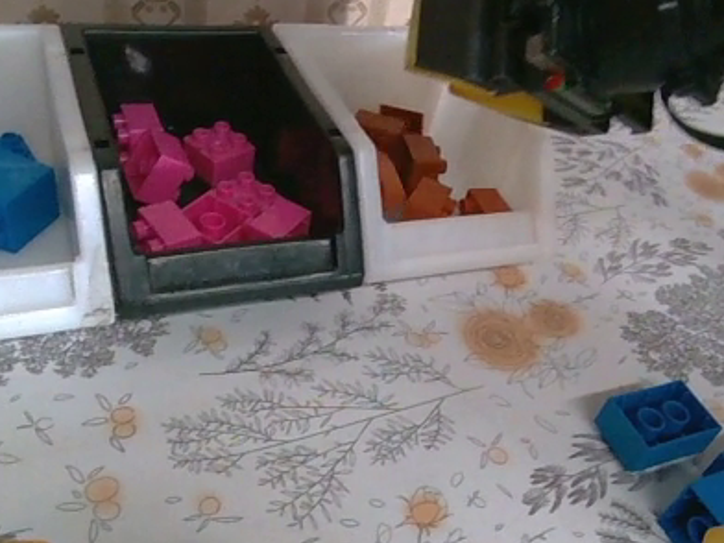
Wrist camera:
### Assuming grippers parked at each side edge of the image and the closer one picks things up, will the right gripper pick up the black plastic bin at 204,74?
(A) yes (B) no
B

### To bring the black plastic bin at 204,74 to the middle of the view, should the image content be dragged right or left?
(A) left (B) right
B

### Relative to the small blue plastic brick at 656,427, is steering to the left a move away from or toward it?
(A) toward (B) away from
B

